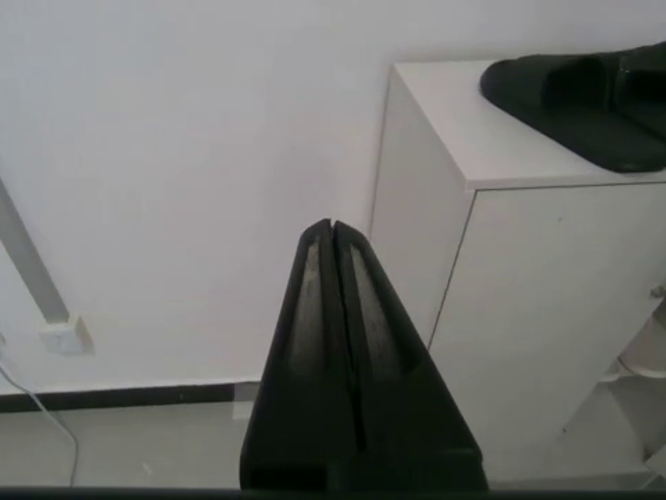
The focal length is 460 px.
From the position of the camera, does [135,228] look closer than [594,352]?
No

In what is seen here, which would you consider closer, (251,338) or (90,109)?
(90,109)

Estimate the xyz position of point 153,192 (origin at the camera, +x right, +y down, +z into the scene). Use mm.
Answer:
(-258, -82, 635)

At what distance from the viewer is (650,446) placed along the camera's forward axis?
0.809 meters

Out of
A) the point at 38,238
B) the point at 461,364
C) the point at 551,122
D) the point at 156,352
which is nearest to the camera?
the point at 551,122

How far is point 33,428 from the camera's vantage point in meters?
0.895

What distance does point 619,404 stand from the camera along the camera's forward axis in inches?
34.66

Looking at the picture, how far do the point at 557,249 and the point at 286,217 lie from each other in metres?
0.386

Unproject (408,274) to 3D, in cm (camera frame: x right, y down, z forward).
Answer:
(8.3, 2.7, 52.5)

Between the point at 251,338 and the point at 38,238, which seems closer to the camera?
the point at 38,238

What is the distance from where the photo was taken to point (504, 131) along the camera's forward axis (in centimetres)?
42.4

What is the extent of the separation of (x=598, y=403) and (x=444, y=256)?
68.2 centimetres

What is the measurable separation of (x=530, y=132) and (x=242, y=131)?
0.347 m

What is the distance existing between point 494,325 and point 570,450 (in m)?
0.512

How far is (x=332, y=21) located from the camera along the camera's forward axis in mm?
535

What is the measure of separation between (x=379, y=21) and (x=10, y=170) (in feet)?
1.690

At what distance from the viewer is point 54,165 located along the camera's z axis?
58.9cm

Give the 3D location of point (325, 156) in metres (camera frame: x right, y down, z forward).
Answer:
(-0.013, -0.130, 0.639)

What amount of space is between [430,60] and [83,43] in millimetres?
412

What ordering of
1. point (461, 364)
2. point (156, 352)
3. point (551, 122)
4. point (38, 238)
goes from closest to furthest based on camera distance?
point (551, 122) → point (461, 364) → point (38, 238) → point (156, 352)

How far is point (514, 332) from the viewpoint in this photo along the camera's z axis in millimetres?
496

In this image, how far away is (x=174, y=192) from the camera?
0.640 metres

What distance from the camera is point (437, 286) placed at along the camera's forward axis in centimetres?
43.8
